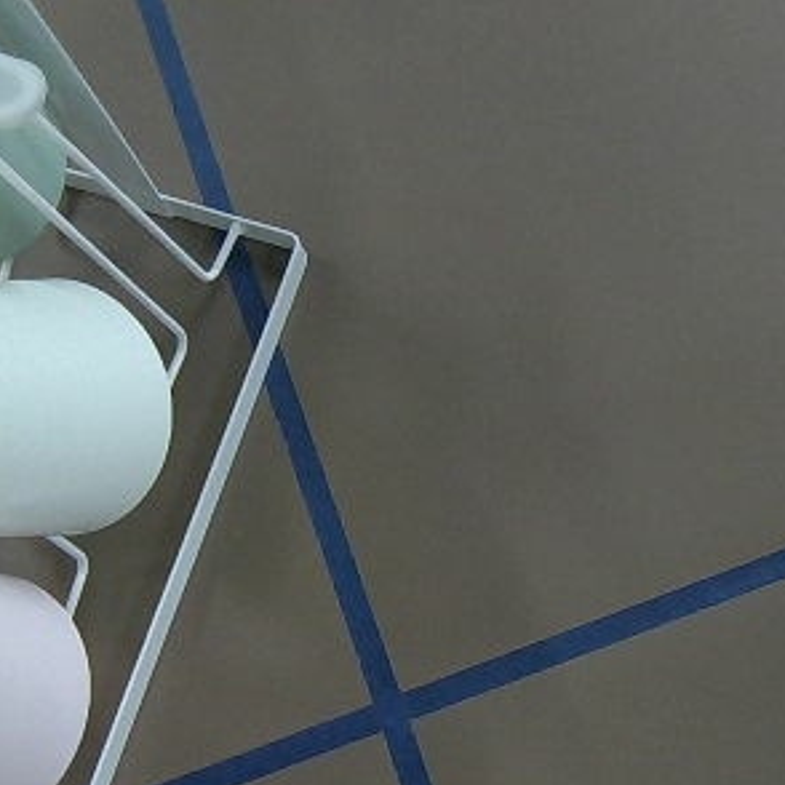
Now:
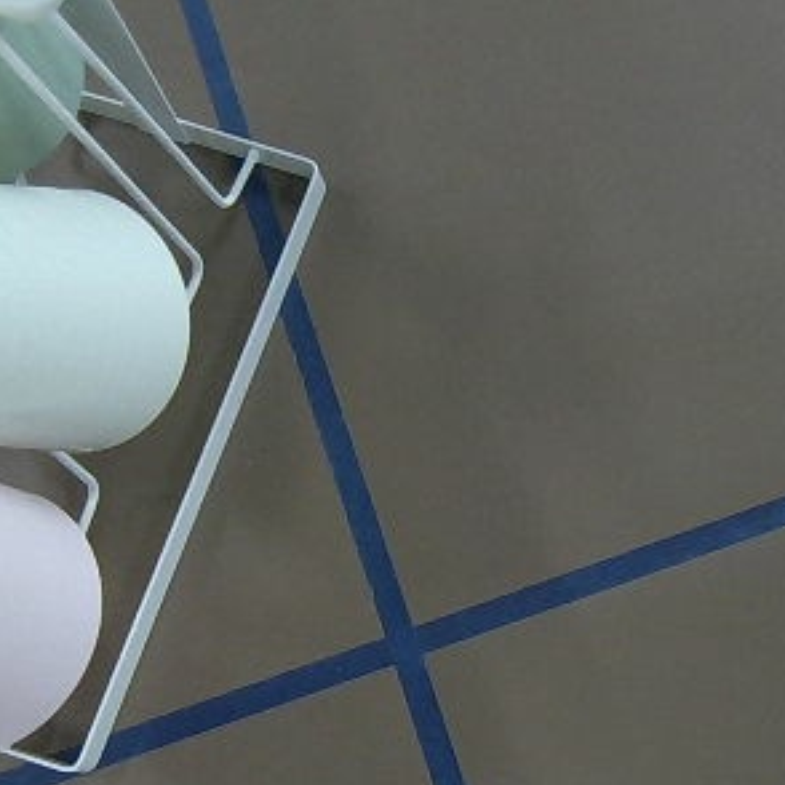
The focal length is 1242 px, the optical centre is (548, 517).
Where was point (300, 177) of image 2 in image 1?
[282, 249]
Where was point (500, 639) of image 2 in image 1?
[486, 703]
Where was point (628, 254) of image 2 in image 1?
[606, 319]
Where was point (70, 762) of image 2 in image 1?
out of view
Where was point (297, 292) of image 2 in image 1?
[281, 362]
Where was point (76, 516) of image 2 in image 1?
[63, 597]
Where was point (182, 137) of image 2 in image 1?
[165, 212]
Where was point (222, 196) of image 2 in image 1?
[205, 270]
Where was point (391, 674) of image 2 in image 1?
[378, 740]
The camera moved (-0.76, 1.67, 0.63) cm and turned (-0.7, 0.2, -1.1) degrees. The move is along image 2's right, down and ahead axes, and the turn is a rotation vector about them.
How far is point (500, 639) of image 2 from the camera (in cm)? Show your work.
Same point in image 1: (486, 703)
Lens distortion: small
With the camera's turn undone = (486, 703) rotated by (0.7, -0.2, 1.1) degrees = (478, 686)
Parallax in y = 686 - 639 = 47 px
Pixels from centre = 686 - 517 = 169 px
Depth = (focal length * move down - pixels from centre * move ahead) / parallax = (1242 * 1.67 - 169 * 0.63) / 47 = (2074.14 - 106.47) / 47 = 1967.67 / 47 = 41.9 cm
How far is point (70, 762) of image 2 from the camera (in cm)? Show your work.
Same point in image 1: out of view, so can't triangulate
Estimated depth: about 41.1 cm
